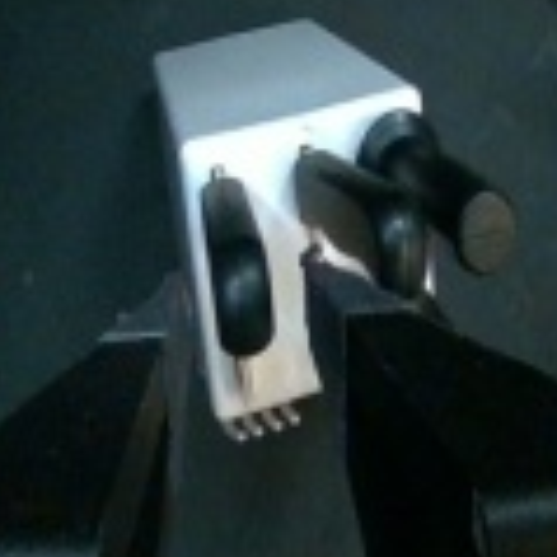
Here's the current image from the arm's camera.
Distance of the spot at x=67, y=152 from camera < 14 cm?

no

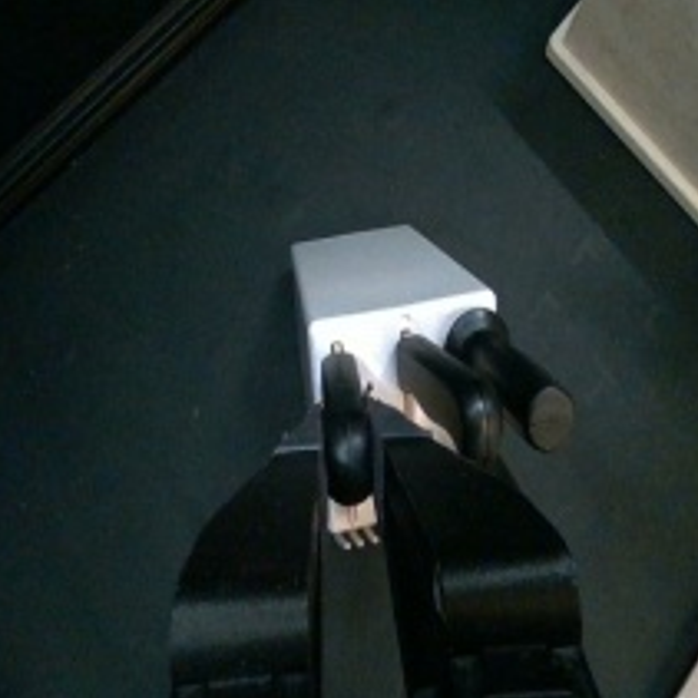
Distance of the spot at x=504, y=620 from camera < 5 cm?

no

